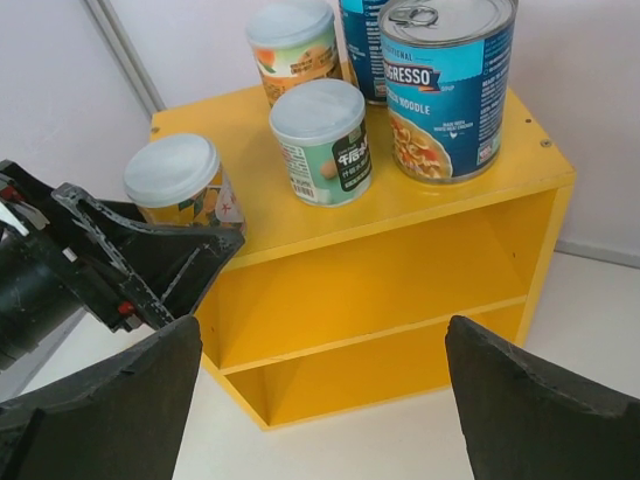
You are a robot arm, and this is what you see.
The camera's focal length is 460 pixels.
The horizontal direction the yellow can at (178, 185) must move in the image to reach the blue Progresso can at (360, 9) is right.
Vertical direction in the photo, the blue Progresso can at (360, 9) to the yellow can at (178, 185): down.
